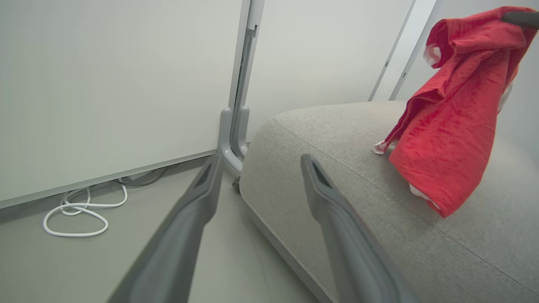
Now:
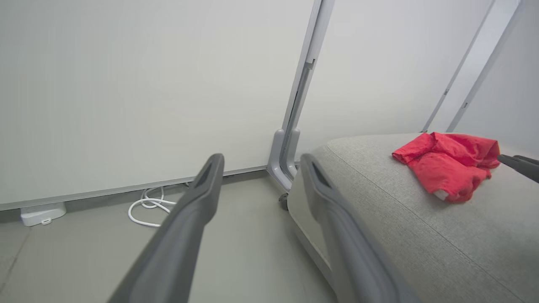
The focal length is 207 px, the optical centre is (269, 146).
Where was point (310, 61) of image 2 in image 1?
[252, 28]
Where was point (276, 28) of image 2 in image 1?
out of view
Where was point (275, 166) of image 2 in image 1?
[226, 148]
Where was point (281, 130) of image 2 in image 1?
[228, 109]
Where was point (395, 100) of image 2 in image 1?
[342, 72]
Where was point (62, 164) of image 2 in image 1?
out of view
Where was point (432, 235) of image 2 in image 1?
[386, 202]
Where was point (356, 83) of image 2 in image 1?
[304, 53]
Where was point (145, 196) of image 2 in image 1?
[66, 201]
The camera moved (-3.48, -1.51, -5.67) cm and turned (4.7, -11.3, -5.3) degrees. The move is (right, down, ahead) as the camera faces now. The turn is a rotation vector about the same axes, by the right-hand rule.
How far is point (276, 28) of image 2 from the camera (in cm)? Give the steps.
Same point in image 1: out of view, so can't triangulate
Depth by eye: about 57.1 cm
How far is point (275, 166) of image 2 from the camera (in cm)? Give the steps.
Same point in image 1: (226, 148)
Lens distortion: small
Without the rotation = (226, 148) rotated by (-4.7, 11.3, 5.3) degrees = (267, 163)
Disparity in x = 267 - 275 = -8 px, too small to triangulate
Depth by eye: about 83.2 cm
